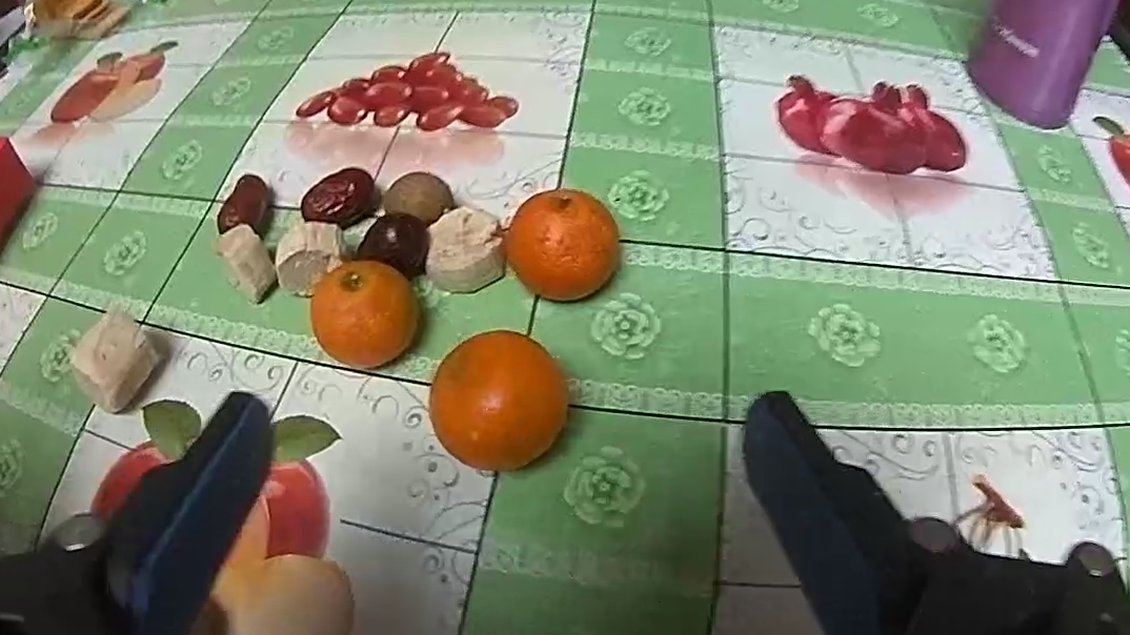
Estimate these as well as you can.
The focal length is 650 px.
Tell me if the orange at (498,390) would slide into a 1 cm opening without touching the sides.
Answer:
no
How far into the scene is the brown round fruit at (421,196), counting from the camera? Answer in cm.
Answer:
around 20.4 cm
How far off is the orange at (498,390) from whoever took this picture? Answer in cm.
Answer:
around 13.9 cm
